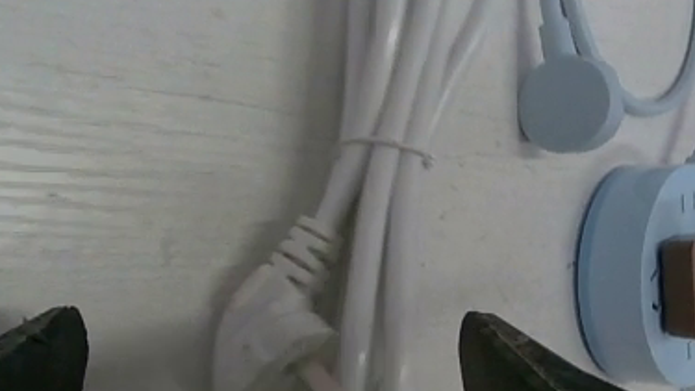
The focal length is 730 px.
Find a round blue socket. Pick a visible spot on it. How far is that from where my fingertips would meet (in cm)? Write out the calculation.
Where the fingertips would meet: pixel (269, 327), depth ≈ 14.9 cm
Round blue socket: pixel (645, 206), depth ≈ 30.0 cm
Ahead = object depth − fingertip depth = 30.0 − 14.9 = 15.1 cm
Right of the fingertips ≈ 15.1 cm
Down from the fingertips ≈ -3.3 cm
Straight-line distance = √(ahead² + right² + down²) = √(15.1² + 15.1² + (-3.3)²) = 21.6 cm
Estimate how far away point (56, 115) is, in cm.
16.7
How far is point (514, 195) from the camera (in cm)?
28.3
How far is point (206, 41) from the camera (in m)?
0.192
